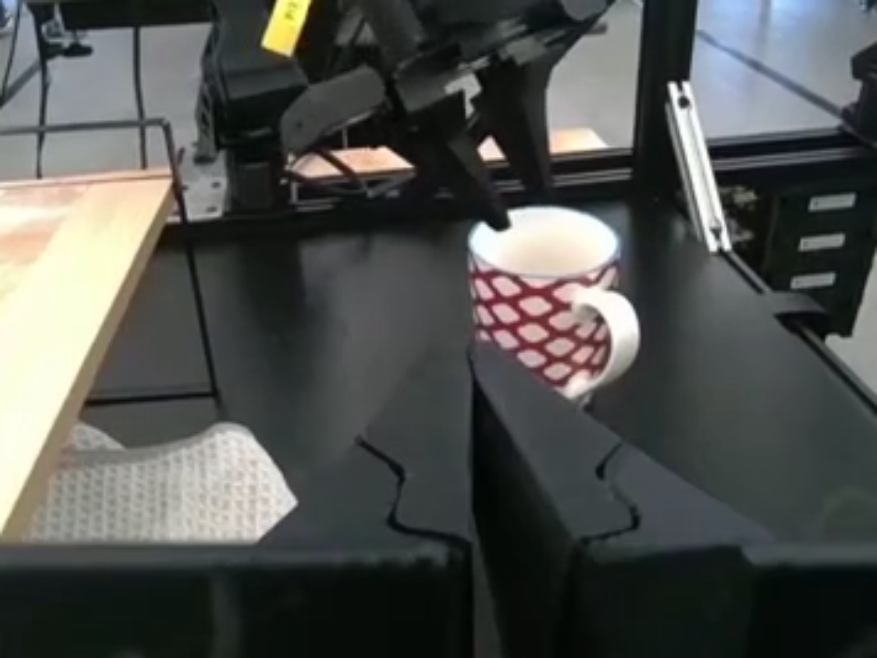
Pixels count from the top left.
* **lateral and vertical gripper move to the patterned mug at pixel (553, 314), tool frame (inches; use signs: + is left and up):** -2.9, -4.8
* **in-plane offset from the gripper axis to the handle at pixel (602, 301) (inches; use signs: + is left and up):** -3.8, -4.4
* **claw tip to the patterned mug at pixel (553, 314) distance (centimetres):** 32.0
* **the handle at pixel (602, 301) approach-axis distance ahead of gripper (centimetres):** 27.6
